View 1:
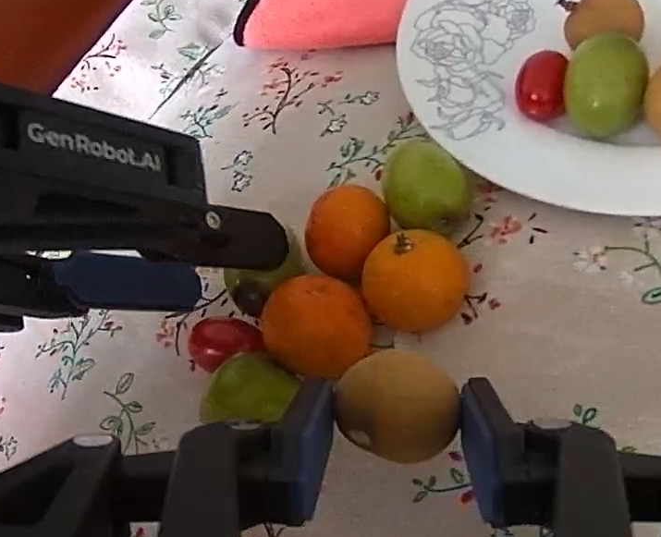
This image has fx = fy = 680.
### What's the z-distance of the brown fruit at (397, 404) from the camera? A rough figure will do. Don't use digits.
thirteen centimetres

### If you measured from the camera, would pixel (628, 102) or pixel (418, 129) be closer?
pixel (628, 102)

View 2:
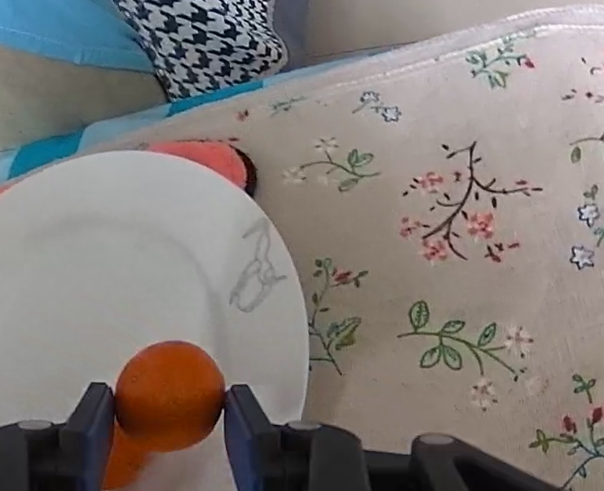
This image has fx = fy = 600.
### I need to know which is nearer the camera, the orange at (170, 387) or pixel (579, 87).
the orange at (170, 387)

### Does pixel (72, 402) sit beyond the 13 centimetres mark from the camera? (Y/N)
Y

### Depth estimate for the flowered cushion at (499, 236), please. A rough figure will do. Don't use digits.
twenty-two centimetres

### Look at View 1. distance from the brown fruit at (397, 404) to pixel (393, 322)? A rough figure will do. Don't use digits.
seven centimetres

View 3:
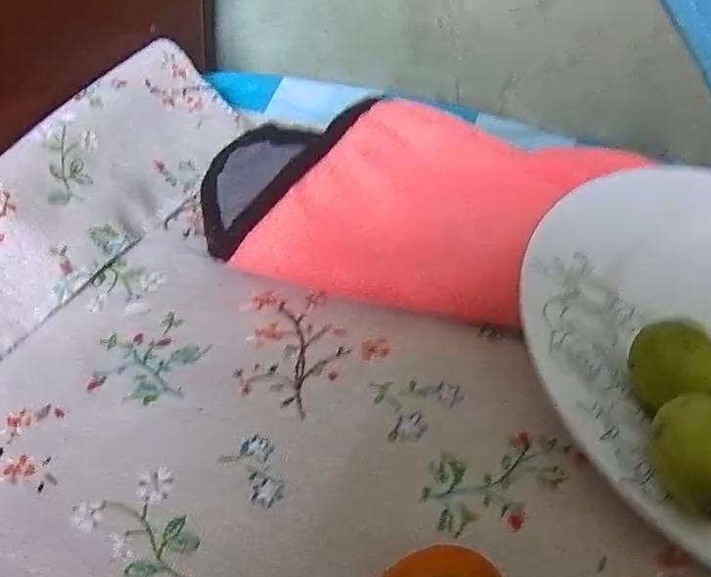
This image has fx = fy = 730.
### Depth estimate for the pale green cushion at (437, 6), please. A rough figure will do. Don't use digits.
thirty-nine centimetres

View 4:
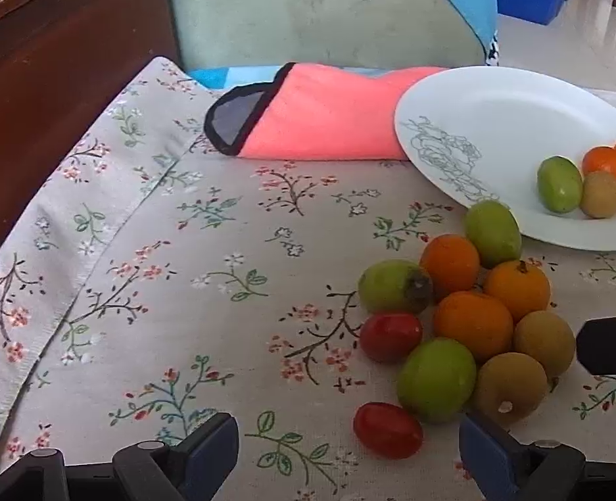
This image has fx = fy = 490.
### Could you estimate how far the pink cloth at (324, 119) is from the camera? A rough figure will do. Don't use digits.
thirty-two centimetres

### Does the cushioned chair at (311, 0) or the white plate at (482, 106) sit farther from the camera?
the cushioned chair

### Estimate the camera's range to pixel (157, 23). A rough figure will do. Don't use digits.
forty-two centimetres

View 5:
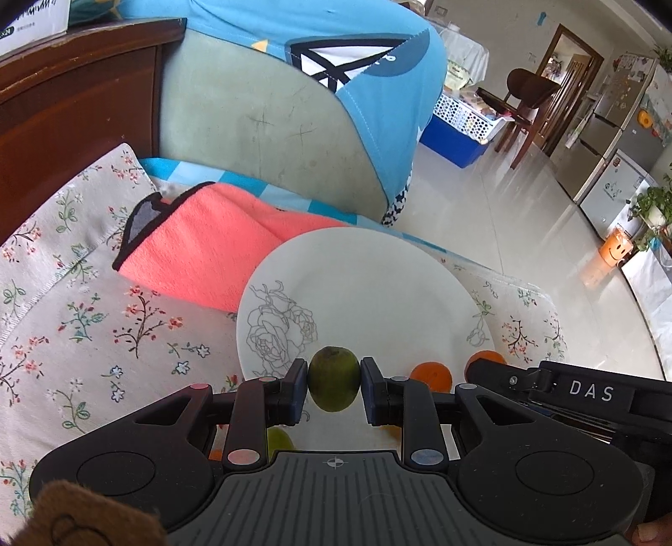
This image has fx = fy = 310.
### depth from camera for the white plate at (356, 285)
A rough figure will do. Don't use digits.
twenty-five centimetres

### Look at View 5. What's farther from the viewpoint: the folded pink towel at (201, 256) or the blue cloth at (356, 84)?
the blue cloth

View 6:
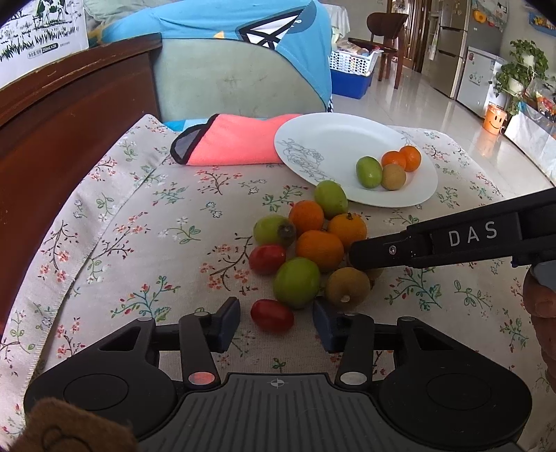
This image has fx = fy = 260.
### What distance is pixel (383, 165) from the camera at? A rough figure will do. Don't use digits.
twenty-seven centimetres

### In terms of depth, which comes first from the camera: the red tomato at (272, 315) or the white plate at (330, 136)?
the red tomato

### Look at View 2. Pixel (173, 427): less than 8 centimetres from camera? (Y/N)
N

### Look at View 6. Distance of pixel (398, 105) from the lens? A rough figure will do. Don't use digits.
one hundred fifty-nine centimetres

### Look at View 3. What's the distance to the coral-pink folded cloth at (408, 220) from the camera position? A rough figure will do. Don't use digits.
twenty-six centimetres

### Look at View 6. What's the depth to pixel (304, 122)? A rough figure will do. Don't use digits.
thirty-three centimetres

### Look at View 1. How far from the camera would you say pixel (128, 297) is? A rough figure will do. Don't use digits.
twenty-two centimetres

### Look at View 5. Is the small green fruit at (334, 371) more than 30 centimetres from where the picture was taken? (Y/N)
N

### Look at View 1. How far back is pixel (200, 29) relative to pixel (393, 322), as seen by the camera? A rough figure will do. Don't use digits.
twenty centimetres

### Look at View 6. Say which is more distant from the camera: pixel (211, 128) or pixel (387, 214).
pixel (211, 128)

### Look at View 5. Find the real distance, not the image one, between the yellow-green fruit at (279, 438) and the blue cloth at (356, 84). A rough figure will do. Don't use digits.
thirty centimetres

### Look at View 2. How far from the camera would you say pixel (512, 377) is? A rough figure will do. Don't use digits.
eighteen centimetres

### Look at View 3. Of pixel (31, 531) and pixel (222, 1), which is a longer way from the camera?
pixel (222, 1)

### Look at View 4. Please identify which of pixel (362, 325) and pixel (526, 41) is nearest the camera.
pixel (362, 325)

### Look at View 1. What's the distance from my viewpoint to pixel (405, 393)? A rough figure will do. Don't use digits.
thirteen centimetres

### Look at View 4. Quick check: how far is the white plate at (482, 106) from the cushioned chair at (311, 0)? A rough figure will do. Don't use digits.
twenty-one centimetres

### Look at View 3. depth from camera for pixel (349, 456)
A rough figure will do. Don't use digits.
twenty-one centimetres

